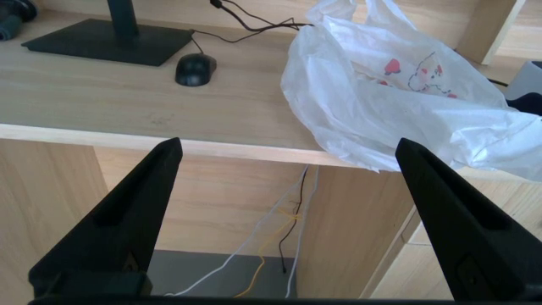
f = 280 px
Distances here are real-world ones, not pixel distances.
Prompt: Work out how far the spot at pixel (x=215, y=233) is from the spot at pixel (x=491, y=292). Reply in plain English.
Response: The spot at pixel (x=215, y=233) and the spot at pixel (x=491, y=292) sit about 46.1 inches from each other.

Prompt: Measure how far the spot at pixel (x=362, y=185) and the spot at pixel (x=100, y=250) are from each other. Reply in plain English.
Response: The distance separating the spot at pixel (x=362, y=185) and the spot at pixel (x=100, y=250) is roughly 22.6 inches.

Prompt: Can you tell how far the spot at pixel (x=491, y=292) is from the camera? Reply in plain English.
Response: Measured from the camera, the spot at pixel (x=491, y=292) is 2.8 inches away.

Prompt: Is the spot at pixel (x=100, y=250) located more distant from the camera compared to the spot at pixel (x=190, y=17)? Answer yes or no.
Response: No

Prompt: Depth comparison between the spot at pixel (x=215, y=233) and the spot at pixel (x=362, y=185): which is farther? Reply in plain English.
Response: Between the spot at pixel (x=215, y=233) and the spot at pixel (x=362, y=185), the more distant from the lens is the spot at pixel (x=215, y=233).

